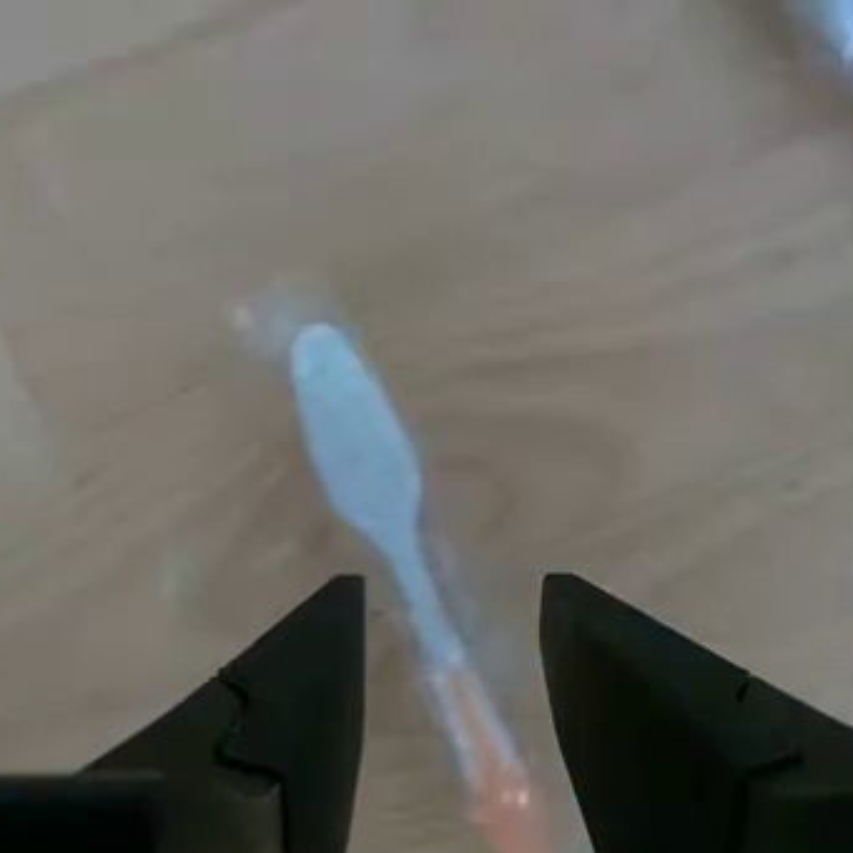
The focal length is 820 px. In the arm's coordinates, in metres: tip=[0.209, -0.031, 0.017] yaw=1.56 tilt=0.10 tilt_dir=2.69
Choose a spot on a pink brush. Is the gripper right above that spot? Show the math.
Pink brush: at (382, 513)
Spot straight below the gripper: (428, 527)
Error right in the image ≈ -0.008 m
Error up in the image ≈ 0.002 m
Image right, in the arm's axes = (cos(yaw), sin(yaw)) = (cos(1.56), sin(1.56)) = (0.011, 1.000)
Image up, in the arm's axes = (-sin(yaw), cos(yaw)) = (-1.000, 0.011)
Move = error right * image right + error up * image up = -0.008 * (0.011, 1.000) + 0.002 * (-1.000, 0.011) = (-0.002, -0.008) m
New position = tip + move = (0.209, -0.031) + (-0.002, -0.008) = (0.207, -0.039) m
Distance to move = sqrt((-0.002)^2 + (-0.008)^2) = 0.008 m
Lined up (within 0.02 m)? 0.008 < 0.02, so yes
